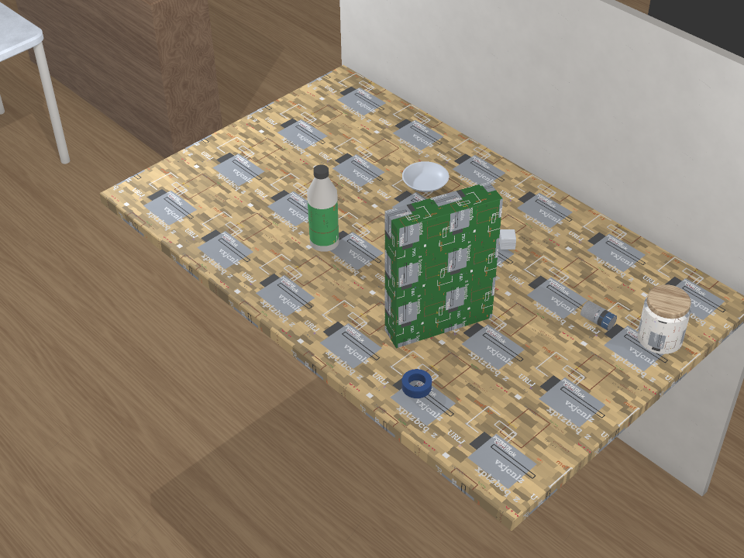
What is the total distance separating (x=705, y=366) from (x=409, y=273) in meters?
0.782

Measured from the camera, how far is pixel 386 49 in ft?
8.864

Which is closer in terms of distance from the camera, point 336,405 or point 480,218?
point 480,218

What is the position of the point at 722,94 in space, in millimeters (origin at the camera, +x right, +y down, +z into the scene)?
(629, -330, 2050)

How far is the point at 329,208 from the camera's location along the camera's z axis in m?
2.271

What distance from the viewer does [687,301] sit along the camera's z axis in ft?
6.817

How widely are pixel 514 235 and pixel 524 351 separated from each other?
0.297m

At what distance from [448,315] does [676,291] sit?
16.59 inches

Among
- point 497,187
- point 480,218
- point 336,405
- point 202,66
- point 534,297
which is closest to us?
point 480,218

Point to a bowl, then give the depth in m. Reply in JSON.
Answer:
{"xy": [425, 176], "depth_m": 2.517}

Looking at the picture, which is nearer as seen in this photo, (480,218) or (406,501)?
(480,218)

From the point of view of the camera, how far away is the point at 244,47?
4073 millimetres

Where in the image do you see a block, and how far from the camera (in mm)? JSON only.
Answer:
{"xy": [508, 239], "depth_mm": 2326}

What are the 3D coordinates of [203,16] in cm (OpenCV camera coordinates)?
(-49.2, -76.6, 333.9)

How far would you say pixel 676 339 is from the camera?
2103 millimetres

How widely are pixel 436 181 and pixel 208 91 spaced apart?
124.4 centimetres

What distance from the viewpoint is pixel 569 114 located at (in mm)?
2360

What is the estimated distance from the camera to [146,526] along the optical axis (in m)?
2.604

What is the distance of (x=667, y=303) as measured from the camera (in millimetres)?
2074
